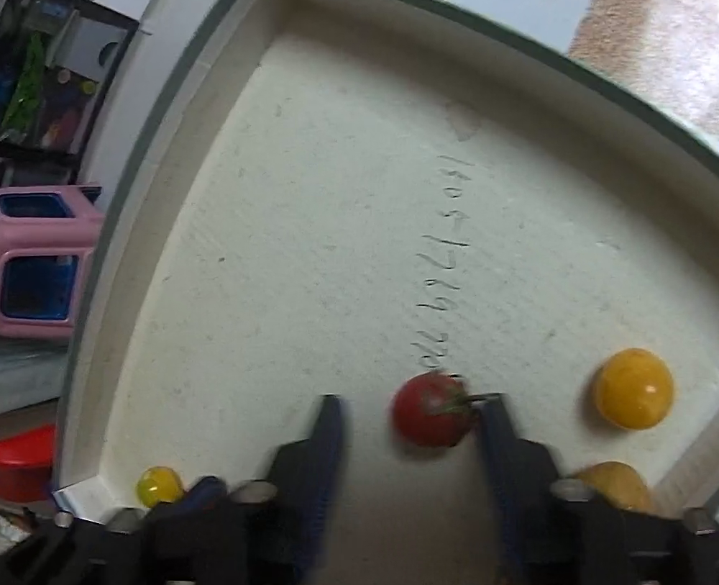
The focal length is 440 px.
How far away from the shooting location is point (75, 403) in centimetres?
18.3

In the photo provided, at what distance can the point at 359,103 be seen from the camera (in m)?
0.137

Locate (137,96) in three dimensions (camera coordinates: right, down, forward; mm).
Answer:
(-669, -570, 1097)

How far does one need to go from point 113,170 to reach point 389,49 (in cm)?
129.2

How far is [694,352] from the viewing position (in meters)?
0.097

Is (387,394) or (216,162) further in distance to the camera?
(216,162)

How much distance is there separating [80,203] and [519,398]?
1.244 m

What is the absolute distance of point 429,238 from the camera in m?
0.129

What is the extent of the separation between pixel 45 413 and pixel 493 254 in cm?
138.0

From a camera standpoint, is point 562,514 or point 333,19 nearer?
point 562,514

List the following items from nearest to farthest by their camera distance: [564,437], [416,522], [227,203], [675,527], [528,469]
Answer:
[675,527] → [528,469] → [564,437] → [416,522] → [227,203]

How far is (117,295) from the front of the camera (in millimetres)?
174

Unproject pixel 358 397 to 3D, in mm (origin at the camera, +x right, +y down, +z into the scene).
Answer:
(-1, 34, 141)

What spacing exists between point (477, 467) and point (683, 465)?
0.212 feet

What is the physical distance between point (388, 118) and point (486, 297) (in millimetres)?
64

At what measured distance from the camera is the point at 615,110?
0.083 meters

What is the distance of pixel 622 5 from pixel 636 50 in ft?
0.060

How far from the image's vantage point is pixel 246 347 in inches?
6.34

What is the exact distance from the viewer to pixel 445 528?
131 mm

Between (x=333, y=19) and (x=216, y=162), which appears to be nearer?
(x=333, y=19)

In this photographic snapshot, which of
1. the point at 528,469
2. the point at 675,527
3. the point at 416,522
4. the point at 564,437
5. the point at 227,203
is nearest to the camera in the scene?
the point at 675,527

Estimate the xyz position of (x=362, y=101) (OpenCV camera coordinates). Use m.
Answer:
(0.000, -0.063, 0.137)

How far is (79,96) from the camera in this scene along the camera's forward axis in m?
1.033
